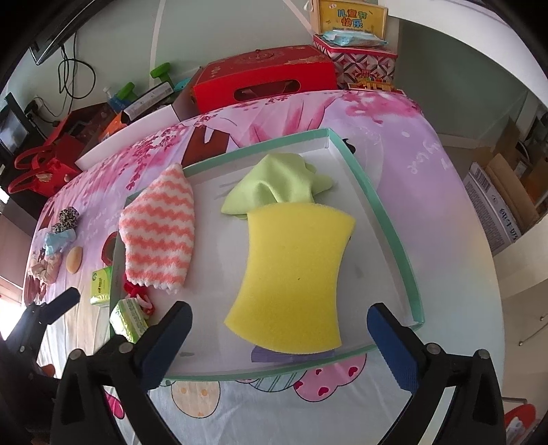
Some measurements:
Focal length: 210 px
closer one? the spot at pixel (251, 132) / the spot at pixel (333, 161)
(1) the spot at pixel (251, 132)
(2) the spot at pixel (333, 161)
(2)
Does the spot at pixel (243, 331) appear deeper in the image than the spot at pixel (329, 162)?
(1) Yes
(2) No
(2)
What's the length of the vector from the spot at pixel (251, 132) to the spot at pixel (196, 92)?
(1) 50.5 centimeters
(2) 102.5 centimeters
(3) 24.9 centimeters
(3)
